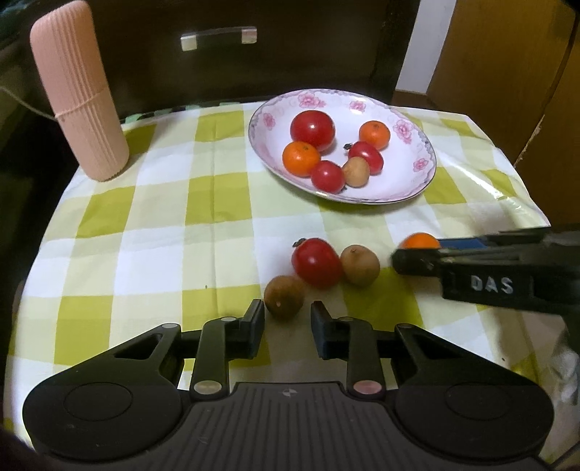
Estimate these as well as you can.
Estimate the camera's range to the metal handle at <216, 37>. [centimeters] Its depth is about 24.2 cm.
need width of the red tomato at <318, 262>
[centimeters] The red tomato at <318, 262>: about 3.8 cm.
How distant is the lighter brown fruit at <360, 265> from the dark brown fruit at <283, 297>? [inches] Straight line: 2.2 in.
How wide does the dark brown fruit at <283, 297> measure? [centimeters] Just about 2.8 cm.
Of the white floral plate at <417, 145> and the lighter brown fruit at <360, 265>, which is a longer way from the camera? The white floral plate, by depth.
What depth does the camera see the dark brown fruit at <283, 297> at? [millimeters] Approximately 165 mm.
